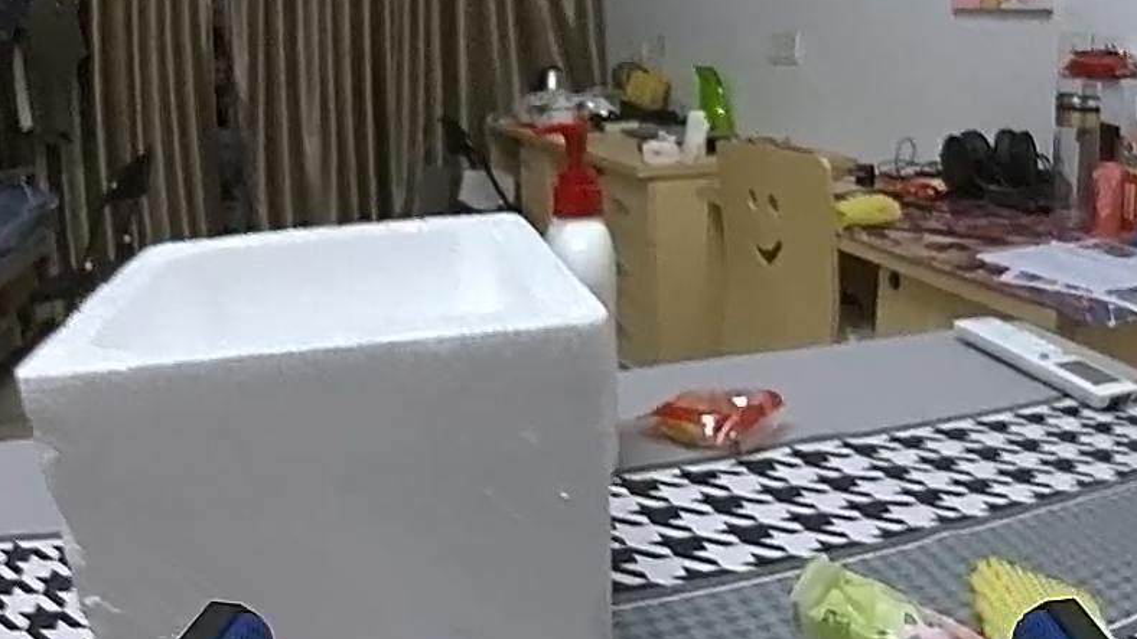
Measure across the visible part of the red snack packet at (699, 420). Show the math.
True span ~ 7.4 cm
Endpoints: (650, 420), (769, 420)
Span in pixels = 769 - 650 = 119 px
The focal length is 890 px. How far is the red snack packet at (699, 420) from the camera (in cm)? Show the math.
Depth = focal length * true span / span in pixels = 890 * 7.4 / 119 = 55.3 cm
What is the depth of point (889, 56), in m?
1.979
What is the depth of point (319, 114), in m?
3.577
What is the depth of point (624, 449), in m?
0.549
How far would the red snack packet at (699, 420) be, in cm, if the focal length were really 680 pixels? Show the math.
Depth = focal length * true span / span in pixels = 680 * 7.4 / 119 = 42.3 cm
